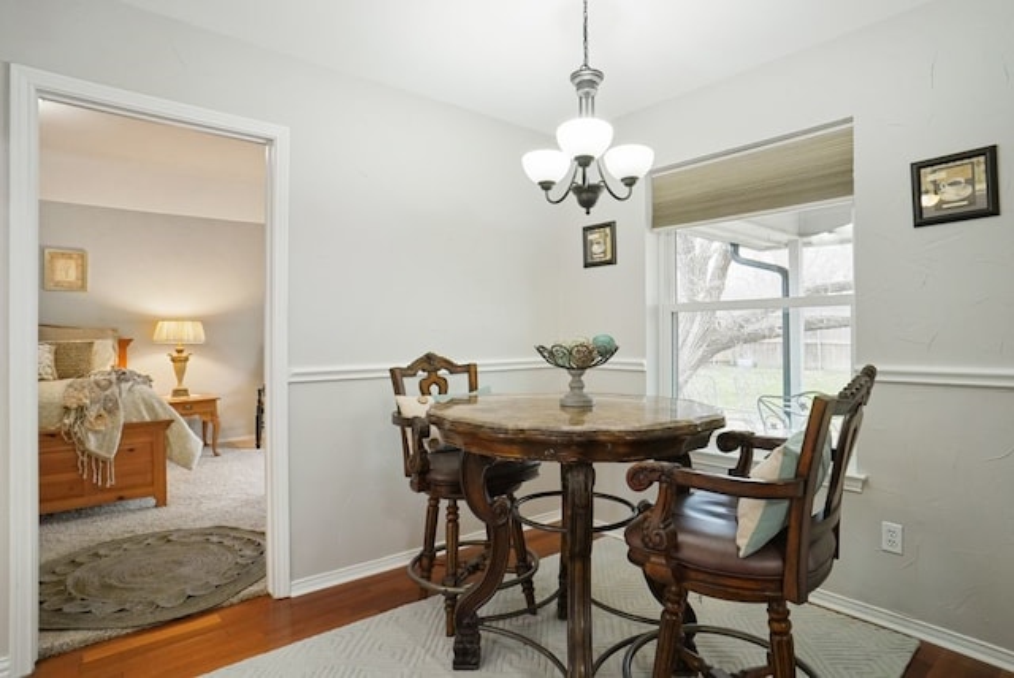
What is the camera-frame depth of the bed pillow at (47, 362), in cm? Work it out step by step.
Edge pixels: (46, 343), (47, 380)
Real span across the view ≈ 31.0 cm
Span in the image = √((47 - 46)² + (380 - 343)²) = 37 px
Focal length ≈ 580 px
Depth = focal length · real span / span in the image = 580 · 31.0 / 37 = 485.9 cm
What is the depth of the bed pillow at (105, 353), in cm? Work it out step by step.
Edge pixels: (104, 339), (104, 370)
Real span across the view ≈ 28.5 cm
Span in the image = 370 - 339 = 31 px
Depth = focal length · real span / span in the image = 580 · 28.5 / 31 = 533.2 cm
